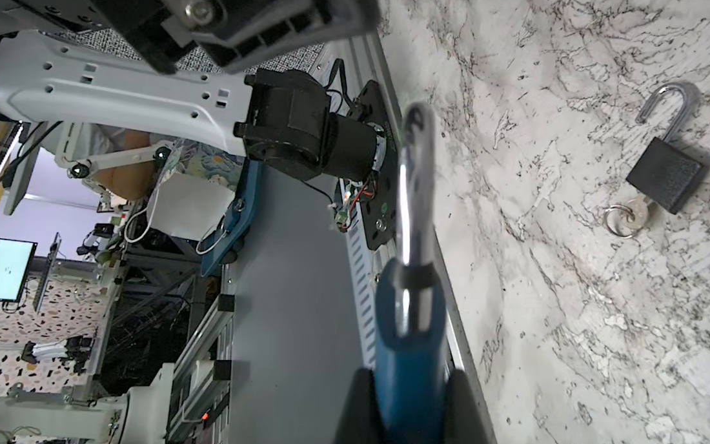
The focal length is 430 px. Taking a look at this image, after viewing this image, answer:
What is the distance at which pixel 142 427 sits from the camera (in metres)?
0.949

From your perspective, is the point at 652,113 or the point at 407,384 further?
the point at 652,113

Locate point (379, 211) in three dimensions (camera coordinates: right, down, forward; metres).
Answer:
(0.028, -0.012, 0.454)

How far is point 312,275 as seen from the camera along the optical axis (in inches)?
23.17

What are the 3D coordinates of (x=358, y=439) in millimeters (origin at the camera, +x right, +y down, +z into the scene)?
(2, 33, 79)

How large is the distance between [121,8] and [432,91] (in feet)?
1.141

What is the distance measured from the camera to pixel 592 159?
25.6 centimetres

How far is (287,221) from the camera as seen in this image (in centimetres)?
70.2

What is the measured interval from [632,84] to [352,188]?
1.064 ft

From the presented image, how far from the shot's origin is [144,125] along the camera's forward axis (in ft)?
1.355

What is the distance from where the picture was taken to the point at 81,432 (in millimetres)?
986

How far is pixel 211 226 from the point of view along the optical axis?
3.109 ft

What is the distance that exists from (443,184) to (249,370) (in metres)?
0.457

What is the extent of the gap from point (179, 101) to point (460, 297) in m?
0.286

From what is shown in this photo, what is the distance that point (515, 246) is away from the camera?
0.992ft

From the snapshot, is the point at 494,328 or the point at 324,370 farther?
the point at 324,370

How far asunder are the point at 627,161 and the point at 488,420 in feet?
0.607

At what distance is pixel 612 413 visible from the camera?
0.756ft

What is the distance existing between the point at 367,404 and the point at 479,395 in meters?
0.257

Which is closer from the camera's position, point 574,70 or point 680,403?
point 680,403

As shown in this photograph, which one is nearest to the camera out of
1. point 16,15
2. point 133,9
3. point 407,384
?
point 407,384

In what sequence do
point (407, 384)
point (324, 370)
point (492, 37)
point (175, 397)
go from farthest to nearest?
point (175, 397) → point (324, 370) → point (492, 37) → point (407, 384)

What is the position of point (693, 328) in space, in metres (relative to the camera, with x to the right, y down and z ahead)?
(0.166, 0.049, 0.199)
